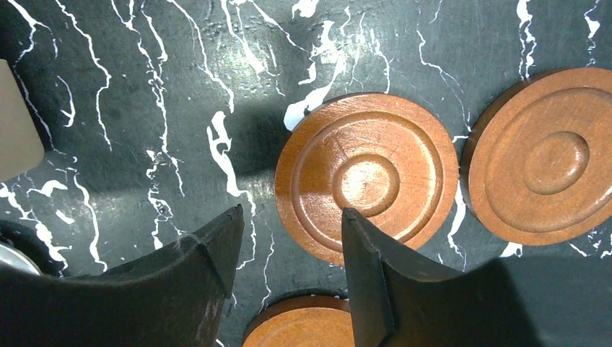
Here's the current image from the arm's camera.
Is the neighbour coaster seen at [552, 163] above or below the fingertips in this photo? above
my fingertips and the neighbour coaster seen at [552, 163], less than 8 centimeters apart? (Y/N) N
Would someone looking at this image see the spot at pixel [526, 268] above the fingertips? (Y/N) N
